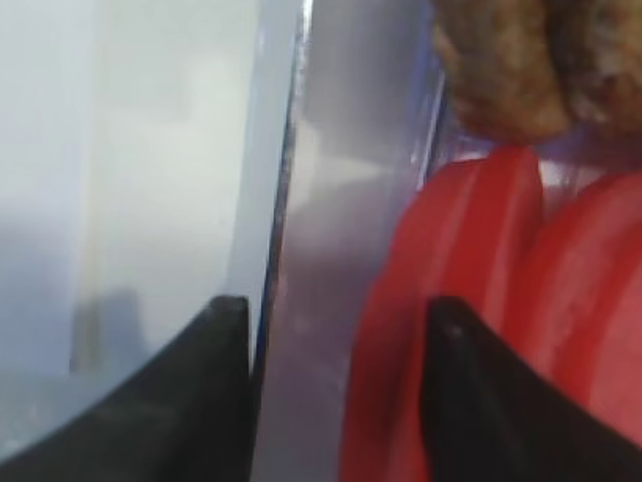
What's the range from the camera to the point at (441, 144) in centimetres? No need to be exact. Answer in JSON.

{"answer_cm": 19}

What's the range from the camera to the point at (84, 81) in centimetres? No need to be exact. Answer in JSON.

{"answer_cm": 18}

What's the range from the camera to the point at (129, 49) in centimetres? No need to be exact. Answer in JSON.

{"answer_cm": 18}

